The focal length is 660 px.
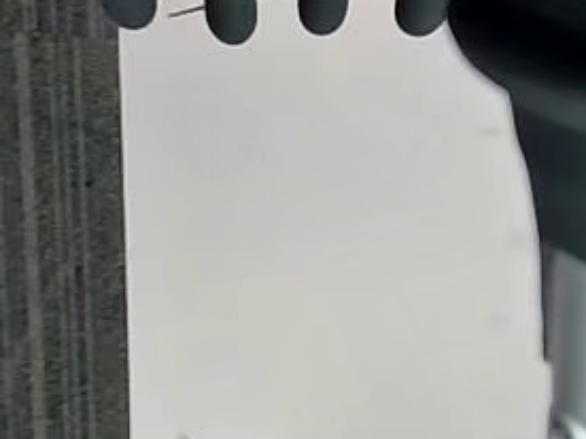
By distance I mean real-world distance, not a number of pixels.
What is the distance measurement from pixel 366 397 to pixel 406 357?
5.4 centimetres

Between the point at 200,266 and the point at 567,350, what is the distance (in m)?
0.567

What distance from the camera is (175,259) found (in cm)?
65.6

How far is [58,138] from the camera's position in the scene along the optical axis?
65.0cm

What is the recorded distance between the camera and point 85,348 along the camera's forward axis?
69.2 centimetres

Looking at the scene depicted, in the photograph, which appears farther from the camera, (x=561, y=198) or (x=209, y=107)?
(x=209, y=107)

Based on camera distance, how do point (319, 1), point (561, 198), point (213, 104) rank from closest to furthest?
point (561, 198)
point (319, 1)
point (213, 104)

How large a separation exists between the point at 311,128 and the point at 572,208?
430 millimetres

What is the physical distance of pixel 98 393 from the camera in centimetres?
70.8

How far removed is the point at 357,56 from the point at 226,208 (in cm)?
20.2

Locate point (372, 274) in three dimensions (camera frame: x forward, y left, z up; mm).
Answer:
(455, -54, -37)

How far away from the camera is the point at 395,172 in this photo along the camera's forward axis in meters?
0.429

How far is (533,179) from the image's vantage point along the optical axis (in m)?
0.064

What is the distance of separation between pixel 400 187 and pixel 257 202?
15.4 centimetres

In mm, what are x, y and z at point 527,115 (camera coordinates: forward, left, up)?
(60, -22, 10)

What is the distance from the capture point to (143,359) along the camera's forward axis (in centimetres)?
72.2

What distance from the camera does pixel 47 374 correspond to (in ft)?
2.201

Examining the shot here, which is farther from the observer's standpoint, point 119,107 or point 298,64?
point 119,107

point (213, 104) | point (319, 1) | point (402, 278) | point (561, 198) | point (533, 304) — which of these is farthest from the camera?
point (213, 104)

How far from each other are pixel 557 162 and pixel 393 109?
37.2 centimetres

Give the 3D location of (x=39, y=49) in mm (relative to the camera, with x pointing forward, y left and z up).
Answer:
(629, 246, 166)

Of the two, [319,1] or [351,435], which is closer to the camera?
[319,1]

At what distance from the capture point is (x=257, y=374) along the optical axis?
570 millimetres
